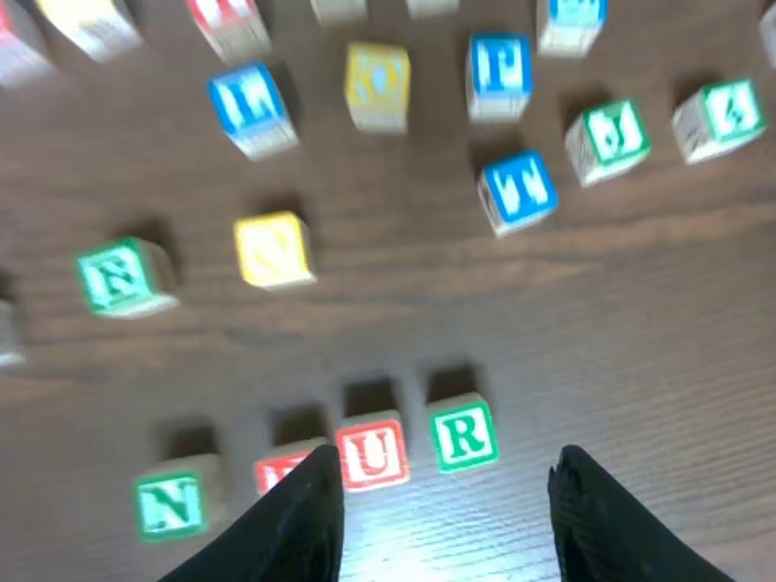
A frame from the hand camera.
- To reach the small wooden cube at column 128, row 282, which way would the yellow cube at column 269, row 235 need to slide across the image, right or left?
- Left
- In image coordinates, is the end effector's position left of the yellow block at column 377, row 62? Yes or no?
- No
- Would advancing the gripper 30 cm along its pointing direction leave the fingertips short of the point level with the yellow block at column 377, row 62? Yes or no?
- No
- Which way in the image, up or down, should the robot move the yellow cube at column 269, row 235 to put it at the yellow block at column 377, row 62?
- Up
